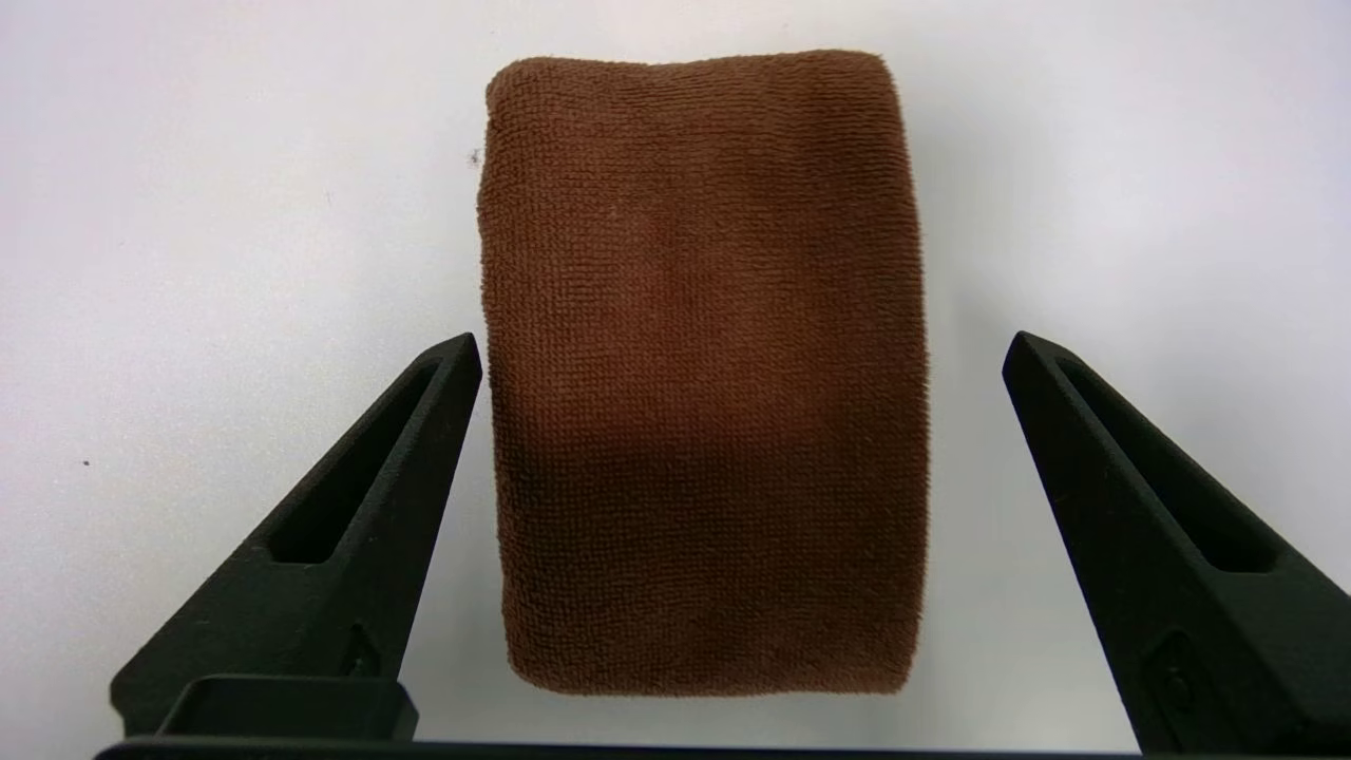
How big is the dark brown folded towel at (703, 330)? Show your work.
Actual span ≈ 12.5 cm
Opposite edges: (697, 61), (712, 696)
Span in pixels = √((712 − 697)² + (696 − 61)²) = 635 px
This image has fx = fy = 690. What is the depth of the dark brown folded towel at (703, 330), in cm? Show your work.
Depth = focal length × actual span / span in pixels = 690 × 12.5 / 635 = 13.6 cm
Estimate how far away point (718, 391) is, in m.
0.123
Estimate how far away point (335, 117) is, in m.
0.174
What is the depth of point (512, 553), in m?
0.126
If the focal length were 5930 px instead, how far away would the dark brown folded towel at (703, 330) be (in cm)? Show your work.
Depth = focal length × actual span / span in pixels = 5930 × 12.5 / 635 = 116.7 cm
